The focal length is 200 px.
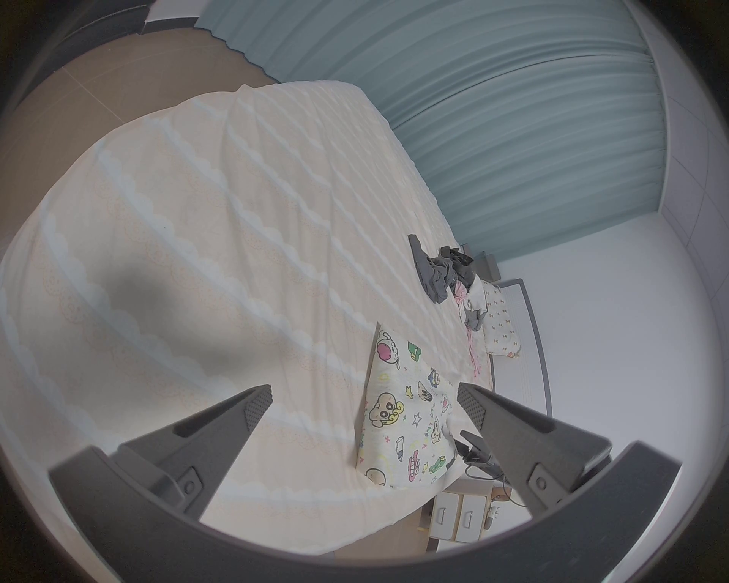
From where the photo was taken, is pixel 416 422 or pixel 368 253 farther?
pixel 368 253

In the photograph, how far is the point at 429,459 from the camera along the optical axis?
10.28 inches

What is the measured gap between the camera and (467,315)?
845 mm

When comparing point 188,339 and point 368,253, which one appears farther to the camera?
point 368,253

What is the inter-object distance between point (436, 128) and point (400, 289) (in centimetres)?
127.5

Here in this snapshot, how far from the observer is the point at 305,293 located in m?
0.22

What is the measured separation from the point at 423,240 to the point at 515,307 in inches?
59.27

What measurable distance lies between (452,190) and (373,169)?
3.925 feet

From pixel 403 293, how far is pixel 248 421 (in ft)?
1.25

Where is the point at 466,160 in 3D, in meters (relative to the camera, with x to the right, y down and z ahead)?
(0.739, -0.935, 1.145)

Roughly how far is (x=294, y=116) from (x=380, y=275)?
35.0 cm

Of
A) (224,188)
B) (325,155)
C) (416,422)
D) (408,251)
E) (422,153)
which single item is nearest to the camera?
(224,188)

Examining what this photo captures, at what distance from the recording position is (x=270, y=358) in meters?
0.17

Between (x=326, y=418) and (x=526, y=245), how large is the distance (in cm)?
232.0

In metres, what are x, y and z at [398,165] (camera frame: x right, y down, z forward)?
(0.139, -0.494, 0.686)

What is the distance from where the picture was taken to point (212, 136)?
0.15m

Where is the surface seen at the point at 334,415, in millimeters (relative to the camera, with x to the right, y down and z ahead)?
(-33, 141, 201)

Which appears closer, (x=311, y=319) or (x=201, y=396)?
(x=201, y=396)

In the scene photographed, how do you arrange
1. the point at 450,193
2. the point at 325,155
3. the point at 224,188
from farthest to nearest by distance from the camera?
the point at 450,193
the point at 325,155
the point at 224,188

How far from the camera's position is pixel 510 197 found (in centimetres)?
127.8

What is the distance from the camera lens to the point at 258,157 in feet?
0.68

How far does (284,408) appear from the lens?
161mm

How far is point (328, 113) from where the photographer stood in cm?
39.0
